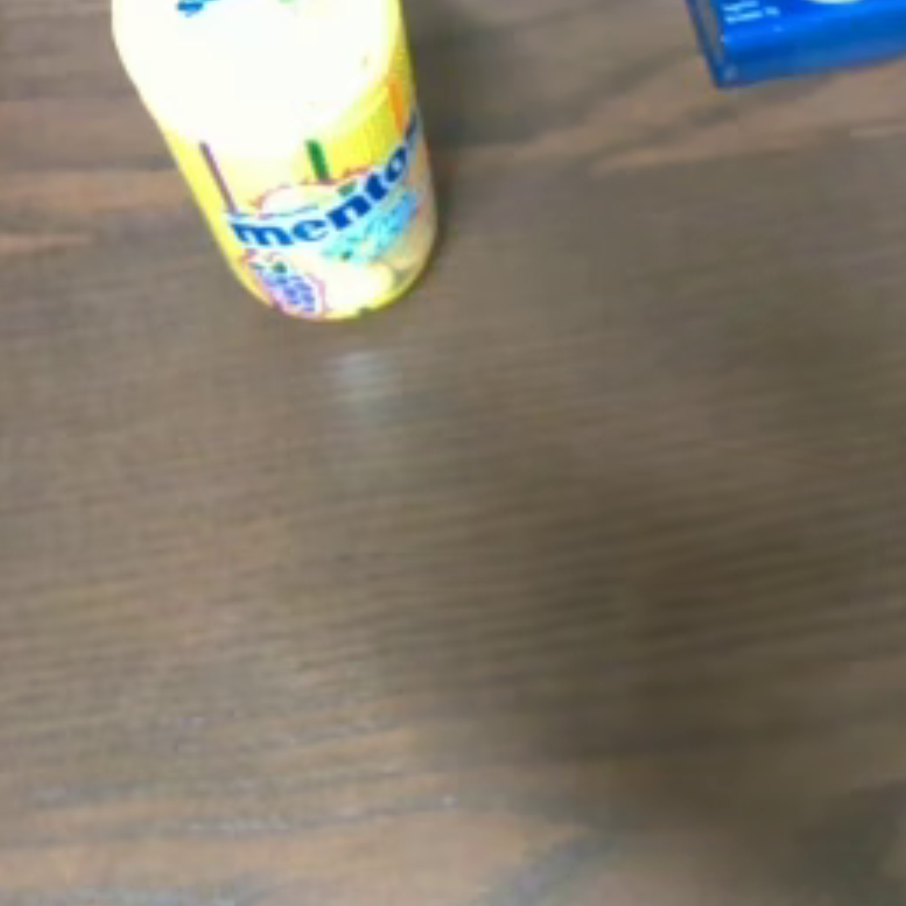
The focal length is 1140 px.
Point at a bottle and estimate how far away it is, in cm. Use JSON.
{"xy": [271, 78], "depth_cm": 21.8}
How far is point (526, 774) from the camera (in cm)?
26.7
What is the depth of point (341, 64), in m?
0.22
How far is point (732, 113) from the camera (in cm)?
32.1
